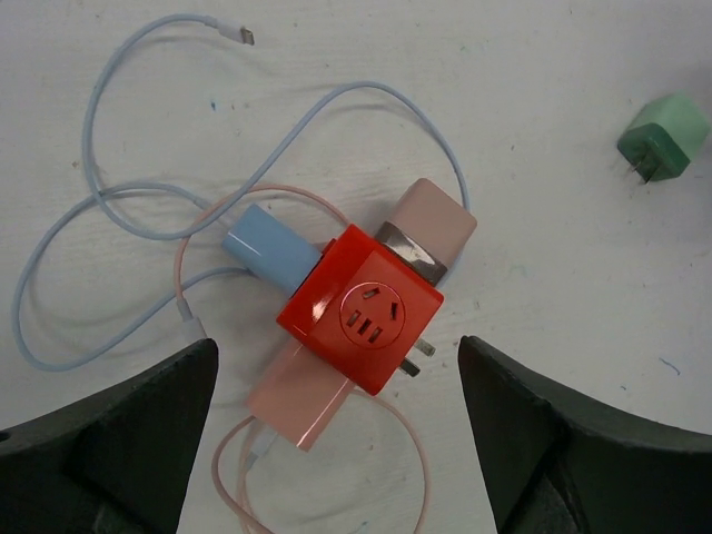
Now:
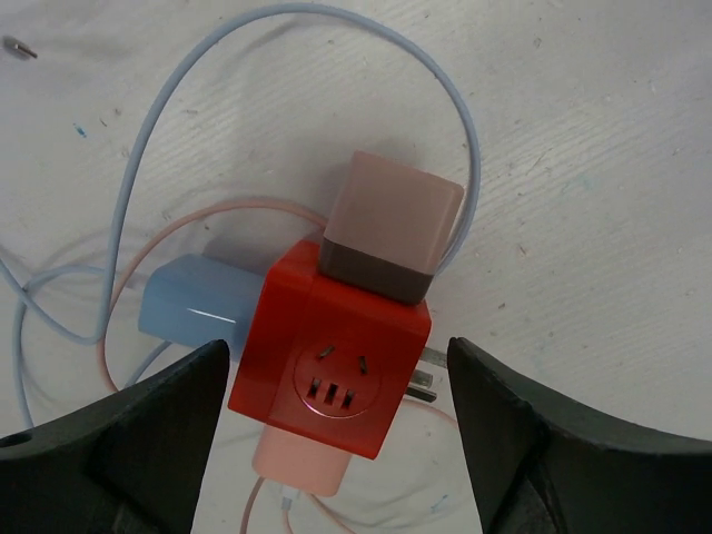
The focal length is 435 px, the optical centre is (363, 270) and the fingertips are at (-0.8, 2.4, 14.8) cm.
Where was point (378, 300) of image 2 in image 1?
[411, 273]
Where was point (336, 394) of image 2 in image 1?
[368, 328]
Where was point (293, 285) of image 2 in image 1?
[363, 240]
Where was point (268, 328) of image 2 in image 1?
[336, 264]
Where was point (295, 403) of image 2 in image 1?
[335, 326]
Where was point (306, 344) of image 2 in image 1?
[359, 283]
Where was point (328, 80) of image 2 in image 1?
[392, 146]
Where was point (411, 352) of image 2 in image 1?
[427, 312]
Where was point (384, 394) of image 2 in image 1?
[401, 339]
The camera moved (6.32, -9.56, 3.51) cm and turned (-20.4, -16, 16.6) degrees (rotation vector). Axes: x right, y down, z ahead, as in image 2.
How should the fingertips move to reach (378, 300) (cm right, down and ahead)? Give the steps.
In image 1: (411, 273)
Lens distortion: small
Without the rotation = (411, 273) rotated by (20.4, 16, -16.6) degrees = (523, 71)
Parallax in y = 71 − 300 = -229 px
Pixels from centre = 71 − 270 = -199 px
Depth = (focal length × move down − pixels from centre × move ahead) / parallax = (435 × (-9.56) − (-199) × 3.51) / (-229) = (-4158.6 − (-698.49)) / (-229) = -3460.11 / (-229) = 15.1 cm
Right of the camera = (x − centre x) × depth / focal length = (378 − 363) × 15.1 / 435 = 0.5 cm
Down from the camera = (y − centre y) × depth / focal length = (300 − 270) × 15.1 / 435 = 1.0 cm
From the fingertips = (right, down, depth) − fingertips = (0.5, 1.0, 15.1) − (-0.8, 2.4, 14.8) = (1.3, -1.4, 0.3) cm
Would closing now pinch that exact spot? maybe
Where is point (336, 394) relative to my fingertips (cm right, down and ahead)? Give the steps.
In image 1: (368, 328)
Lens distortion: small
Without the rotation = (368, 328) rotated by (20.4, 16, -16.6) degrees = (488, 148)
Parallax in y = 148 − 394 = -246 px
Pixels from centre = 148 − 270 = -122 px
Depth = (focal length × move down − pixels from centre × move ahead) / parallax = (435 × (-9.56) − (-122) × 3.51) / (-246) = (-4158.6 − (-428.22)) / (-246) = -3730.38 / (-246) = 15.2 cm
Right of the camera = (x − centre x) × depth / focal length = (336 − 363) × 15.2 / 435 = -0.9 cm
Down from the camera = (y − centre y) × depth / focal length = (394 − 270) × 15.2 / 435 = 4.3 cm
From the fingertips = (right, down, depth) − fingertips = (-0.9, 4.3, 15.2) − (-0.8, 2.4, 14.8) = (-0.1, 1.9, 0.4) cm
Would closing now pinch that exact spot? maybe
